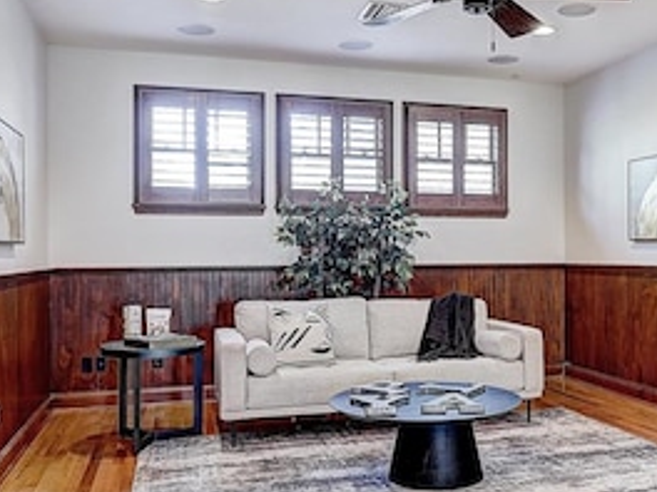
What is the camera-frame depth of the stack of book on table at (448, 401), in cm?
408.6
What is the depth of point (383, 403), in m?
4.207
